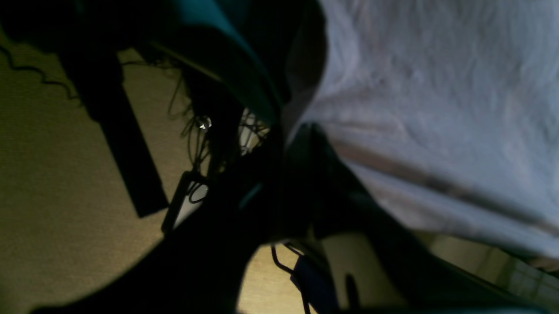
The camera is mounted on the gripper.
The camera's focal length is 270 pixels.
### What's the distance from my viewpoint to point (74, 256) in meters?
0.779 m

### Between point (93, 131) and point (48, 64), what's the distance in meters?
0.184 m

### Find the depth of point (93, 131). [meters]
0.754 m

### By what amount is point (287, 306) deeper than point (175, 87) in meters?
0.278 m

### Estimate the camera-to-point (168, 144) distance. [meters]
0.827 m

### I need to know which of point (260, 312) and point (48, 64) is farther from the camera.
point (260, 312)

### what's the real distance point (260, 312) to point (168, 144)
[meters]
0.712 m

